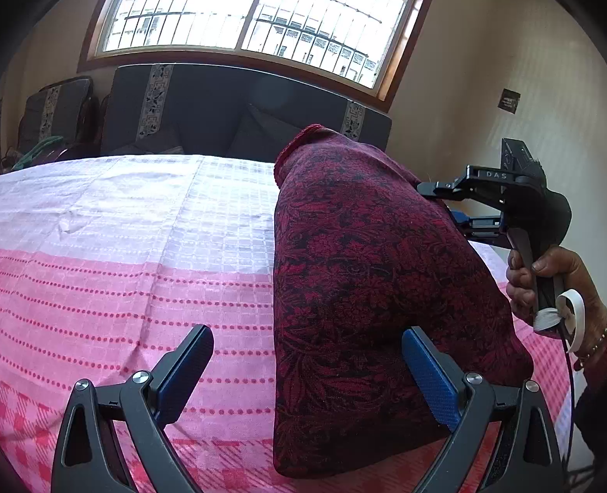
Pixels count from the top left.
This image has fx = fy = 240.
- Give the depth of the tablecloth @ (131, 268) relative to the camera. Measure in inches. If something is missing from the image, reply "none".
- approximately 6 inches
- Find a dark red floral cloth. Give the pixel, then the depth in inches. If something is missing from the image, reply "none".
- (368, 291), 5 inches
